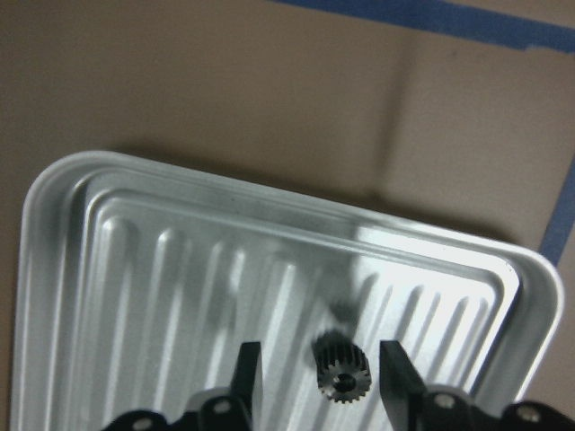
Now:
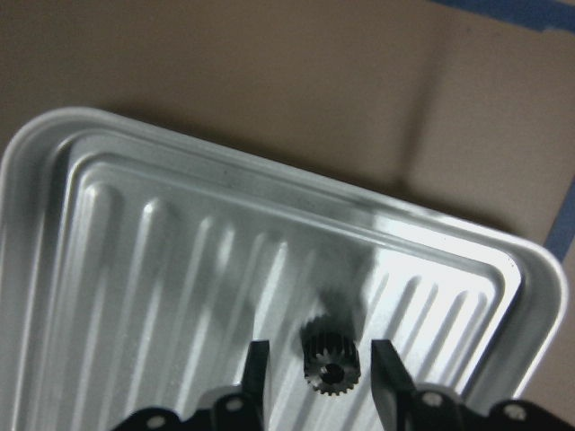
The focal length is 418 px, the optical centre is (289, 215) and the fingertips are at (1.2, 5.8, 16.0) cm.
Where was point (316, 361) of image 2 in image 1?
[328, 372]
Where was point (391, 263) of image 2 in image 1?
[394, 274]
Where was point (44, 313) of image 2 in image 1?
[69, 342]
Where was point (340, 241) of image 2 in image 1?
[345, 256]
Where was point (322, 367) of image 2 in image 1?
[334, 377]
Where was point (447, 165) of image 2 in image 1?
[441, 180]
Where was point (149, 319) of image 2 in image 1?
[168, 341]
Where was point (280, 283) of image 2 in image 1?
[290, 299]
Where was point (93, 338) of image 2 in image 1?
[117, 362]
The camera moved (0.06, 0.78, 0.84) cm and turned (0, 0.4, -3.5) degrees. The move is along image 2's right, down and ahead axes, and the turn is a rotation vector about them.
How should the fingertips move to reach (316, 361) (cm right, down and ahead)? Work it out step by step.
In image 1: (328, 372)
Lens distortion: small
Without the rotation = (328, 372) rotated by (0, -0.4, 3.5) degrees = (315, 374)
Parallax in y = 374 - 361 = 13 px
Pixels from centre = 374 - 215 = 159 px
Depth = (focal length * move down - pixels from centre * move ahead) / parallax = (418 * 0.78 - 159 * 0.84) / 13 = (326.04 - 133.56) / 13 = 192.48 / 13 = 14.8 cm
Right of the camera = (x - centre x) * depth / focal length = (316 - 289) * 14.8 / 418 = 1.0 cm
Down from the camera = (y - centre y) * depth / focal length = (361 - 215) * 14.8 / 418 = 5.2 cm
Offset = (right, down, depth) - fingertips = (1.0, 5.2, 14.8) - (1.2, 5.8, 16.0) = (-0.2, -0.6, -1.2) cm
Would the fingertips close on that exact spot? yes
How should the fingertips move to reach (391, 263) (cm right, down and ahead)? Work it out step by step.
In image 1: (394, 274)
Lens distortion: small
Without the rotation = (394, 274) rotated by (0, -0.4, 3.5) degrees = (387, 280)
Parallax in y = 280 - 263 = 17 px
Pixels from centre = 280 - 215 = 65 px
Depth = (focal length * move down - pixels from centre * move ahead) / parallax = (418 * 0.78 - 65 * 0.84) / 17 = (326.04 - 54.6) / 17 = 271.44 / 17 = 16.0 cm
Right of the camera = (x - centre x) * depth / focal length = (391 - 289) * 16.0 / 418 = 3.9 cm
Down from the camera = (y - centre y) * depth / focal length = (263 - 215) * 16.0 / 418 = 1.8 cm
Offset = (right, down, depth) - fingertips = (3.9, 1.8, 16.0) - (1.2, 5.8, 16.0) = (2.7, -4.0, 0.0) cm
Would the fingertips close on that exact spot? no
